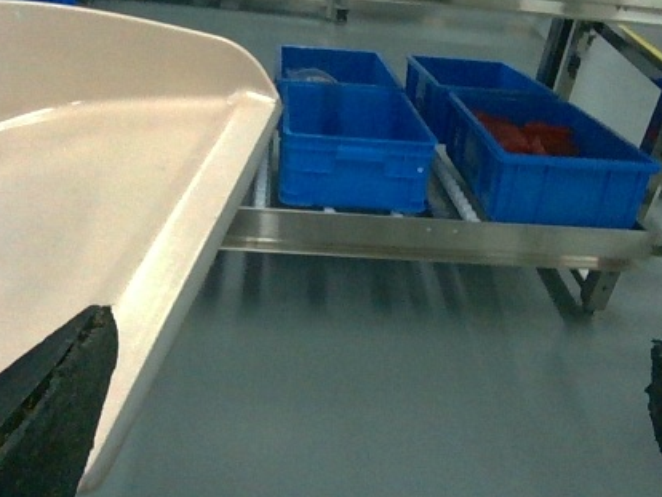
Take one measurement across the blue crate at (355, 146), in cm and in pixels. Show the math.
Real span ≈ 32.4 cm
Edge pixels: (280, 142), (433, 152)
Span in the image = sqrt((433 - 280)^2 + (152 - 142)^2) = 153 px
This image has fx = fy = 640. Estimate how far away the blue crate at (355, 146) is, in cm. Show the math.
Distance = focal length * real span / span in the image = 640 * 32.4 / 153 = 135.5 cm
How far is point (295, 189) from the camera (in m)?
1.38
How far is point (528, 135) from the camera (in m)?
1.72
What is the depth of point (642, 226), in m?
1.40
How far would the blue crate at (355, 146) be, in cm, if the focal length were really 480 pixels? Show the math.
Distance = focal length * real span / span in the image = 480 * 32.4 / 153 = 101.6 cm
